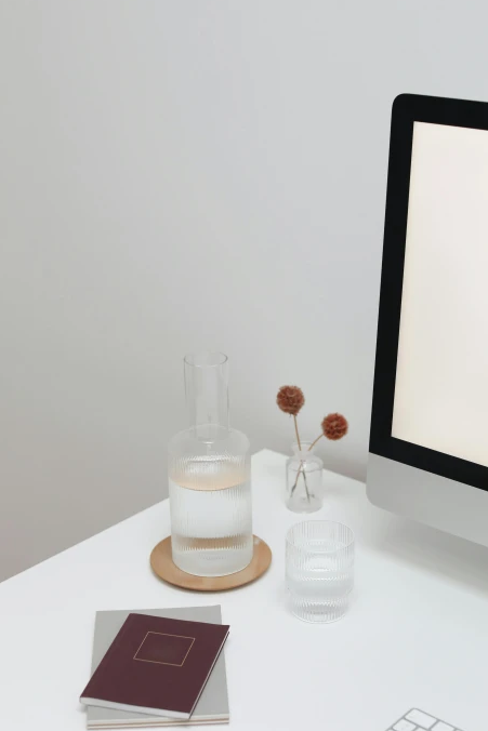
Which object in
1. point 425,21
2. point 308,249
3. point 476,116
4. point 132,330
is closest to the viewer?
point 476,116

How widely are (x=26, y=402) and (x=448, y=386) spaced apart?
0.92 m

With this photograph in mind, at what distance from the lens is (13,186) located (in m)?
1.49

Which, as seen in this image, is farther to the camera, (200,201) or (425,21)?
(200,201)

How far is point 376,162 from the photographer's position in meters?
1.08

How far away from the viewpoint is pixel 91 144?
4.45 feet

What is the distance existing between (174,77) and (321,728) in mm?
820

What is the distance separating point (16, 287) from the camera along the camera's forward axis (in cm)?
155

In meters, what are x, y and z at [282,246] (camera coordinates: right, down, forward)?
(0.05, -0.15, 1.19)

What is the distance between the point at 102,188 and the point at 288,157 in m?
0.34

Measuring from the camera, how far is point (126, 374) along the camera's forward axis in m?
1.44

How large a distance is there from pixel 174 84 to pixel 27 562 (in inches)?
35.8

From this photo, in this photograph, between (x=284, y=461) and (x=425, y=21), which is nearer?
(x=425, y=21)

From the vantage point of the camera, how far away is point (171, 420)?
1400 millimetres

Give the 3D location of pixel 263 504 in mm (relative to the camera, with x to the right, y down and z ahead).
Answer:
(23, 163, 1126)

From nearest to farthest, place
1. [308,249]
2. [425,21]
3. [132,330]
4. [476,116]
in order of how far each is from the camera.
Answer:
[476,116], [425,21], [308,249], [132,330]

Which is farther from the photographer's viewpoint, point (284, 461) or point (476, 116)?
point (284, 461)

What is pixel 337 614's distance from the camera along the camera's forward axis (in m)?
0.90

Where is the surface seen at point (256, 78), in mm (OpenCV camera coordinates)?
(15, -343, 1146)

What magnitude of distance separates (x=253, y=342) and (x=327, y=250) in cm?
18

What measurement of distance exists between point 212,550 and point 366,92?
0.52 metres

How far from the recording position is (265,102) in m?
1.15

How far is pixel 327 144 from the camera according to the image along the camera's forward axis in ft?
3.64
